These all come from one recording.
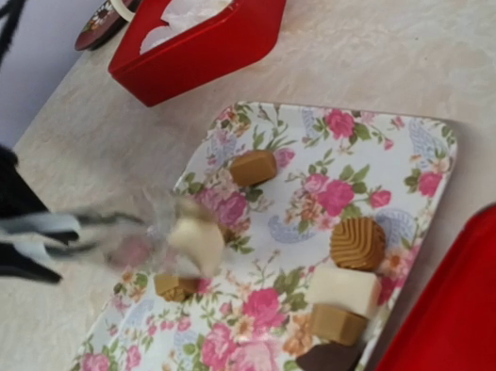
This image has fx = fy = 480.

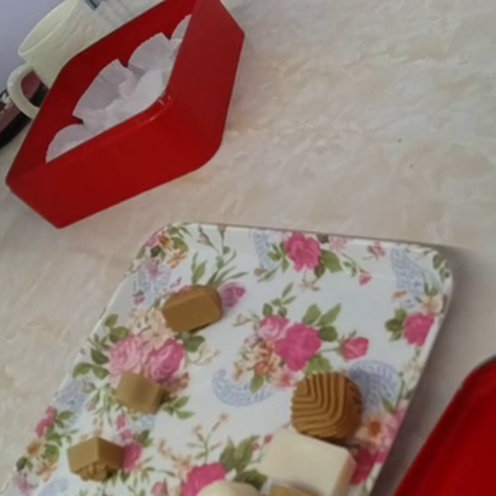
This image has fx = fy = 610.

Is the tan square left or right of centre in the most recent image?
Left.
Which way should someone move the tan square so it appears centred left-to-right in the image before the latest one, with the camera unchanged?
Left.
